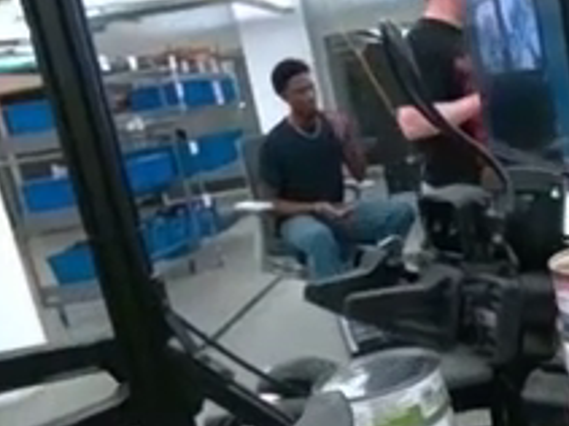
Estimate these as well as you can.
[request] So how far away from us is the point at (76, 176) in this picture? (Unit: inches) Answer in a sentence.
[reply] The range from the camera to the point at (76, 176) is 30.7 in.
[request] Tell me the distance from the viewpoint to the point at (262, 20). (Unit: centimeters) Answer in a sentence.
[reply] The point at (262, 20) is at a depth of 554.5 cm.
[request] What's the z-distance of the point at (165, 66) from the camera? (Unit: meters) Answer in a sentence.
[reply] The camera is separated from the point at (165, 66) by 5.569 m.
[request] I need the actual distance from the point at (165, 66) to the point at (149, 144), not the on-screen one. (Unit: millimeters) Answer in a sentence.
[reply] The direct distance between the point at (165, 66) and the point at (149, 144) works out to 489 mm.
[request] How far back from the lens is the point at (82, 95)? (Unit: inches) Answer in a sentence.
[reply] Relative to the camera, the point at (82, 95) sits at a depth of 30.3 in.
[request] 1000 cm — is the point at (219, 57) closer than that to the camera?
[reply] Yes.
